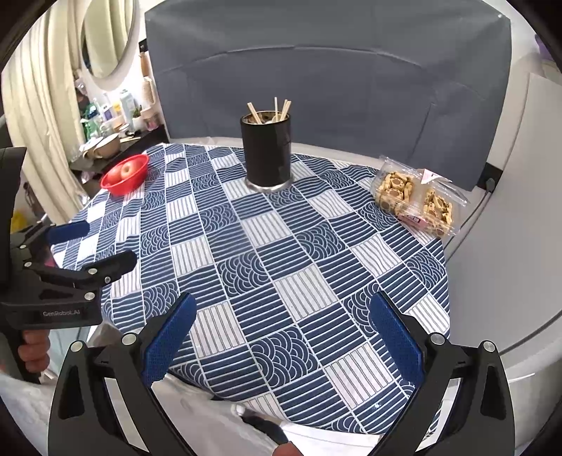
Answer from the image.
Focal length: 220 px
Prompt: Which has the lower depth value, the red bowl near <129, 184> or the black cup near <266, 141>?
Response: The black cup

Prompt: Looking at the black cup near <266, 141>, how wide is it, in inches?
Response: Approx. 3.8 in

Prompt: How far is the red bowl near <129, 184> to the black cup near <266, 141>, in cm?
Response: Approx. 40.8 cm

